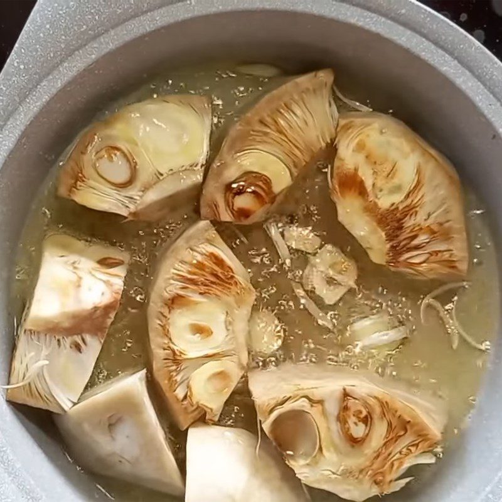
- range to the pale jackfruit wedge seen at (199, 325): 18 inches
- depth at pixel (93, 329): 18 inches
- measured depth of pixel (486, 196): 19 inches
- pixel (351, 348) depth estimate: 19 inches
- pixel (14, 401) z-depth: 18 inches
